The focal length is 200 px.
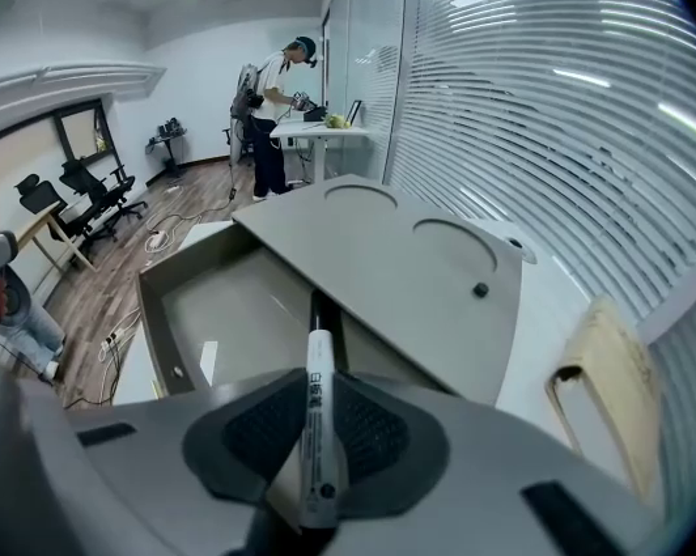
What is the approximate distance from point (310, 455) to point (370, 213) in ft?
0.639

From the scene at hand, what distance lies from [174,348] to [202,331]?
0.025 m

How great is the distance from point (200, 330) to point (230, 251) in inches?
3.41

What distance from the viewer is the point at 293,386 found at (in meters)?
0.090

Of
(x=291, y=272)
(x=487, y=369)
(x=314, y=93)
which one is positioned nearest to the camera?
(x=487, y=369)

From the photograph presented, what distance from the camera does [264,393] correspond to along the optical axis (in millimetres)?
72

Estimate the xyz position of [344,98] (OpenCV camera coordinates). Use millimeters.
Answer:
(13, -1657, 1454)

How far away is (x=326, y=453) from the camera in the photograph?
8.8 cm

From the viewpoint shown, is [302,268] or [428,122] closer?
[302,268]

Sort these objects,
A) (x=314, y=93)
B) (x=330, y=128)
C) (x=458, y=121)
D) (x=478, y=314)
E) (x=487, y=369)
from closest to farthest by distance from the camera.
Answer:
1. (x=487, y=369)
2. (x=478, y=314)
3. (x=458, y=121)
4. (x=330, y=128)
5. (x=314, y=93)

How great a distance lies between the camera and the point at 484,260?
0.511ft

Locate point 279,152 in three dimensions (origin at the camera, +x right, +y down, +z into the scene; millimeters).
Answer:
(-604, -1153, 1546)

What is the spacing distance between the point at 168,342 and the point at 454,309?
0.194m

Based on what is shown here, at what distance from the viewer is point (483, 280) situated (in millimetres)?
137

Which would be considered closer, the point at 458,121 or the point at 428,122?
the point at 458,121

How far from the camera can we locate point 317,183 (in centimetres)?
22.9

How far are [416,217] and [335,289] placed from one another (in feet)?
0.412

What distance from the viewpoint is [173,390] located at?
0.235ft

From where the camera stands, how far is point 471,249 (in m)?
0.166

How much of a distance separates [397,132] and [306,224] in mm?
950

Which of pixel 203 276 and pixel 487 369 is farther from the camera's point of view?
pixel 203 276

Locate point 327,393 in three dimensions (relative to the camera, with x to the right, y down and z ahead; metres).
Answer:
(-0.010, 0.066, 0.103)

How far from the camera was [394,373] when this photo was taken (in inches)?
4.94
